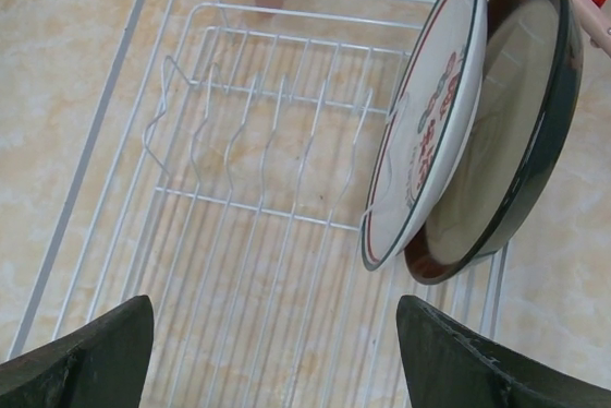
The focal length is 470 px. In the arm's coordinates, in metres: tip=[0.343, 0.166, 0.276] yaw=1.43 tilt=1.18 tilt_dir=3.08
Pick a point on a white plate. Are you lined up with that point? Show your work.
White plate: pixel (439, 59)
Spot straight below the gripper: (330, 355)
Offset right in the picture ≈ 0.089 m
Offset up in the picture ≈ 0.198 m
Picture right, in the arm's axes = (cos(yaw), sin(yaw)) = (cos(1.43), sin(1.43)) = (0.140, 0.990)
Picture up, in the arm's axes = (-sin(yaw), cos(yaw)) = (-0.990, 0.140)
Move = offset right * picture right + offset up * picture up = 0.089 * (0.140, 0.990) + 0.198 * (-0.990, 0.140) = (-0.184, 0.116) m
Goal = tip + move = (0.343, 0.166) + (-0.184, 0.116) = (0.159, 0.282) m
Distance to move = sqrt((-0.184)^2 + 0.116^2) = 0.218 m
Lined up (within 0.02 m)? 0.218 >= 0.02, so no
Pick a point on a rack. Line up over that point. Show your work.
Rack: pixel (208, 223)
Spot straight below the gripper: (330, 355)
Offset right in the picture ≈ -0.111 m
Offset up in the picture ≈ 0.121 m
Picture right, in the arm's axes = (cos(yaw), sin(yaw)) = (cos(1.43), sin(1.43)) = (0.140, 0.990)
Picture up, in the arm's axes = (-sin(yaw), cos(yaw)) = (-0.990, 0.140)
Move = offset right * picture right + offset up * picture up = -0.111 * (0.140, 0.990) + 0.121 * (-0.990, 0.140) = (-0.135, -0.093) m
Goal = tip + move = (0.343, 0.166) + (-0.135, -0.093) = (0.208, 0.073) m
Distance to move = sqrt((-0.135)^2 + (-0.093)^2) = 0.164 m
Lined up to begin with (within 0.02 m)? 0.164 >= 0.02, so no
